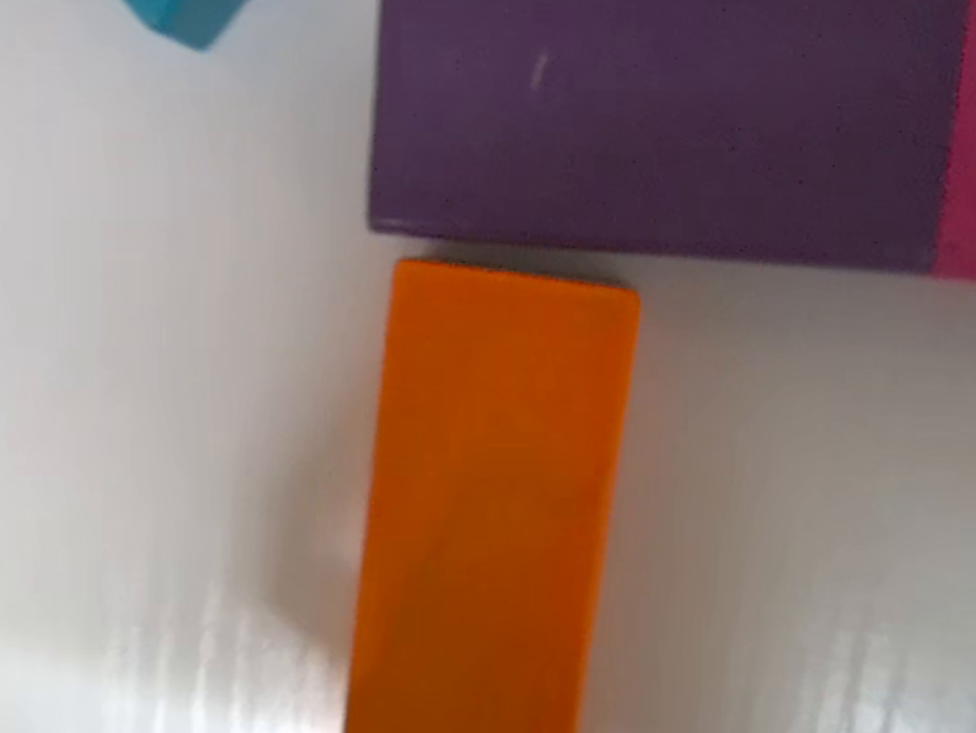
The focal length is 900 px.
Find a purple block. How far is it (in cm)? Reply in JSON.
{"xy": [684, 107], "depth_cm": 9.3}
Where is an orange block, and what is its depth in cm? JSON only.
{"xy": [506, 349], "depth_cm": 10.0}
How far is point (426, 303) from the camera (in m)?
0.100
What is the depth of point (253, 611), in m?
0.124
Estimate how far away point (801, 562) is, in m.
0.110
